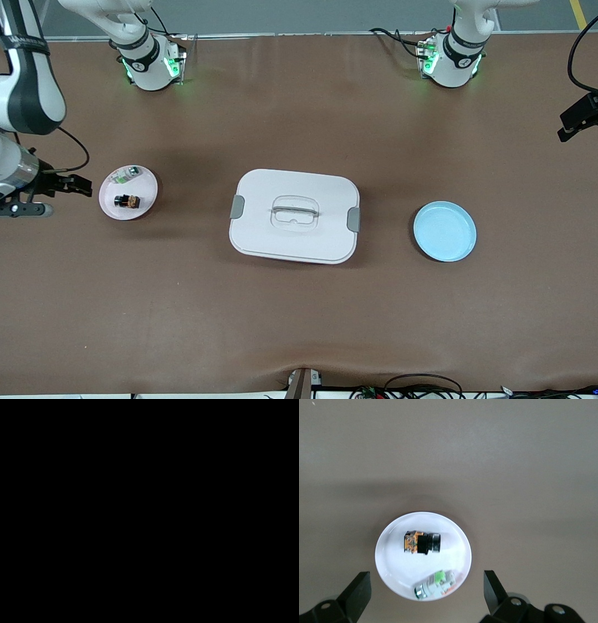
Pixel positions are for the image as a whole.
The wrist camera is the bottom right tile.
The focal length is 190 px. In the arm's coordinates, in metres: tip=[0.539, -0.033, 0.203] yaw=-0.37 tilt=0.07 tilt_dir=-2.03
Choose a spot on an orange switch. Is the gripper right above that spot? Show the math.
Orange switch: pixel (421, 543)
Spot straight below the gripper: (433, 516)
Error right in the picture ~ -0.022 m
Error up in the picture ~ -0.046 m
Picture right, in the arm's axes = (cos(yaw), sin(yaw)) = (cos(-0.37), sin(-0.37)) = (0.932, -0.362)
Picture up, in the arm's axes = (-sin(yaw), cos(yaw)) = (0.362, 0.932)
Move = error right * picture right + error up * picture up = -0.022 * (0.932, -0.362) + (-0.046) * (0.362, 0.932) = (-0.037, -0.035) m
New position = tip + move = (0.539, -0.033) + (-0.037, -0.035) = (0.502, -0.068) m
Distance to move = sqrt((-0.037)**2 + (-0.035)**2) = 0.051 m
Lined up (within 0.02 m)? 0.051 >= 0.02, so no
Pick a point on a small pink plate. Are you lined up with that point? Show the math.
Small pink plate: pixel (394, 565)
Spot straight below the gripper: (433, 516)
Error right in the picture ~ -0.080 m
Error up in the picture ~ -0.103 m
Picture right, in the arm's axes = (cos(yaw), sin(yaw)) = (cos(-0.37), sin(-0.37)) = (0.932, -0.362)
Picture up, in the arm's axes = (-sin(yaw), cos(yaw)) = (0.362, 0.932)
Move = error right * picture right + error up * picture up = -0.080 * (0.932, -0.362) + (-0.103) * (0.362, 0.932) = (-0.112, -0.067) m
New position = tip + move = (0.539, -0.033) + (-0.112, -0.067) = (0.427, -0.100) m
Distance to move = sqrt((-0.112)**2 + (-0.067)**2) = 0.131 m
Lined up (within 0.02 m)? 0.131 >= 0.02, so no
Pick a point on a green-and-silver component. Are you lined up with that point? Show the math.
Green-and-silver component: pixel (434, 583)
Spot straight below the gripper: (433, 516)
Error right in the picture ~ 0.002 m
Error up in the picture ~ -0.129 m
Picture right, in the arm's axes = (cos(yaw), sin(yaw)) = (cos(-0.37), sin(-0.37)) = (0.932, -0.362)
Picture up, in the arm's axes = (-sin(yaw), cos(yaw)) = (0.362, 0.932)
Move = error right * picture right + error up * picture up = 0.002 * (0.932, -0.362) + (-0.129) * (0.362, 0.932) = (-0.045, -0.121) m
New position = tip + move = (0.539, -0.033) + (-0.045, -0.121) = (0.494, -0.154) m
Distance to move = sqrt((-0.045)**2 + (-0.121)**2) = 0.129 m
Lined up (within 0.02 m)? 0.129 >= 0.02, so no
